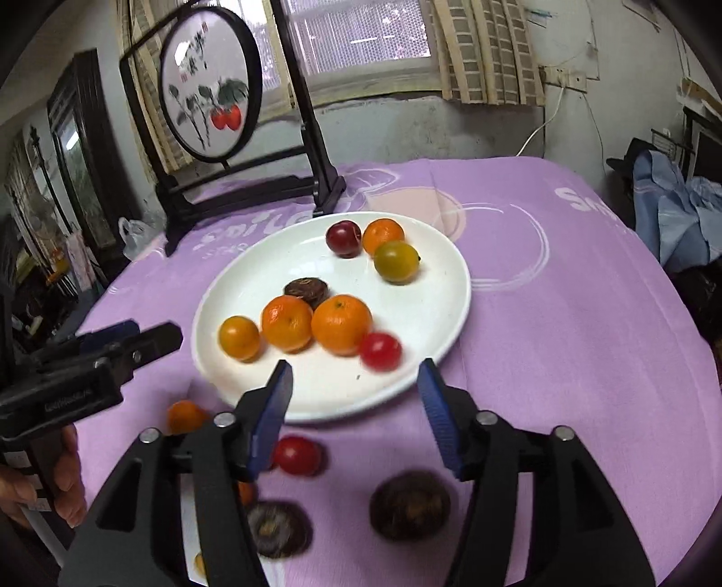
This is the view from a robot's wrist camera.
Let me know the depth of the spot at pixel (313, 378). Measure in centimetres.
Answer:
It's about 20 centimetres away.
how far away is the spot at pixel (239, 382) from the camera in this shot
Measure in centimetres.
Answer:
It's roughly 20 centimetres from the lens.
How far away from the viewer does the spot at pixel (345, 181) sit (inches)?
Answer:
Estimated at 19 inches.
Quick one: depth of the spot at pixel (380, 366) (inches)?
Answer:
I'd estimate 7 inches.
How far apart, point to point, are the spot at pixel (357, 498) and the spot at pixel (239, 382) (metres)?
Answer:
roughly 0.13 metres
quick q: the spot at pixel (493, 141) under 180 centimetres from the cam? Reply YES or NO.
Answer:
YES
